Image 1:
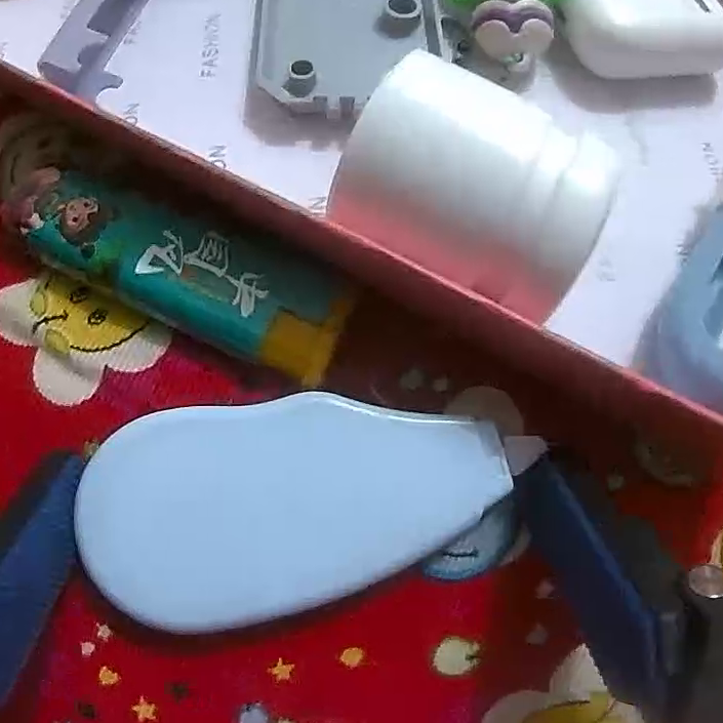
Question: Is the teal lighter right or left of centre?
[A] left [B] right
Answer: A

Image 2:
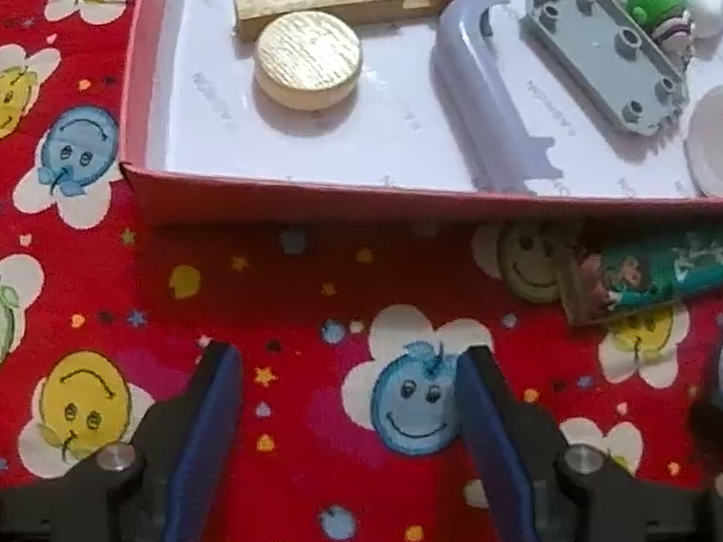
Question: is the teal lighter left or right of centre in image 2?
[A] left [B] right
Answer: B

